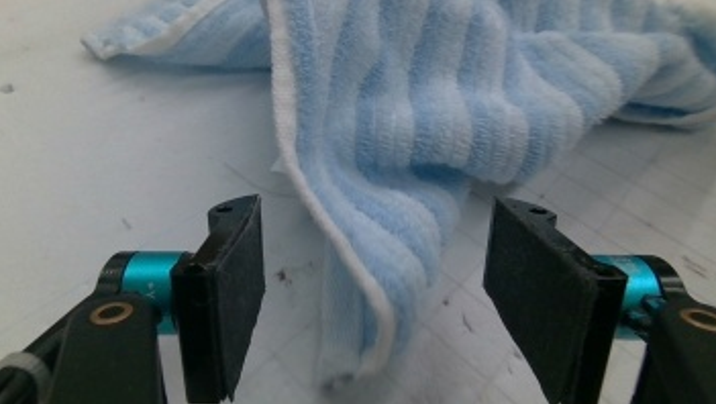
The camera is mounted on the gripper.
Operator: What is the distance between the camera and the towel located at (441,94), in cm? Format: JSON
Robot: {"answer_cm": 15.9}
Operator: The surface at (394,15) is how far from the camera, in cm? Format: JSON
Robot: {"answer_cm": 15.5}
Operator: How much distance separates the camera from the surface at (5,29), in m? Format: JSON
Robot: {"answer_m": 0.218}
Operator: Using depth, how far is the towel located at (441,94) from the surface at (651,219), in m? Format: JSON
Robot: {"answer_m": 0.102}
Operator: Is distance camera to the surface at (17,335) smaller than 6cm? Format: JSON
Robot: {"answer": false}
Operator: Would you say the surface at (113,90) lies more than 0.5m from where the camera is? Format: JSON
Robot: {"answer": false}
